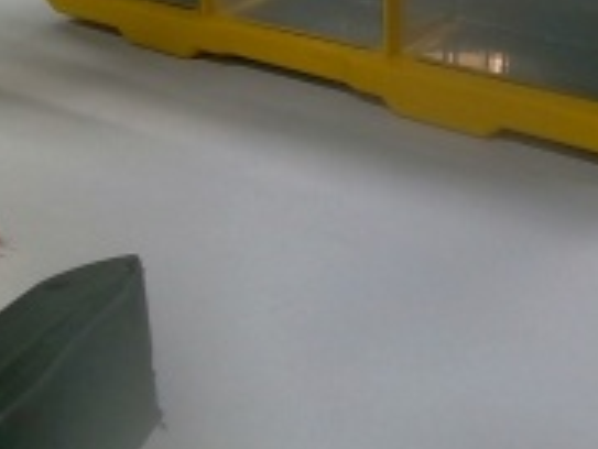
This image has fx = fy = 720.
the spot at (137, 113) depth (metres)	0.36
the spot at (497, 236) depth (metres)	0.26
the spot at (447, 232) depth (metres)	0.26
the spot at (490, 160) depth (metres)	0.30
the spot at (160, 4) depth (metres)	0.43
